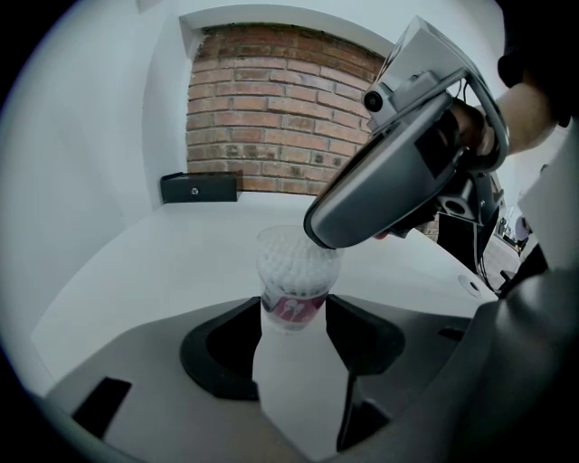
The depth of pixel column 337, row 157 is 0.485 m.
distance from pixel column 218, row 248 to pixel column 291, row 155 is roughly 0.420 m
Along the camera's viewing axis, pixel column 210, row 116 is 0.352 m out.
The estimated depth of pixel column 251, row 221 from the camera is 0.285 m.
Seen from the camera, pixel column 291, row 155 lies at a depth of 0.462 m.
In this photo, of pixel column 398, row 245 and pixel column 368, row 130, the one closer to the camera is pixel column 398, row 245.
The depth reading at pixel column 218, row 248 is 0.193 m.
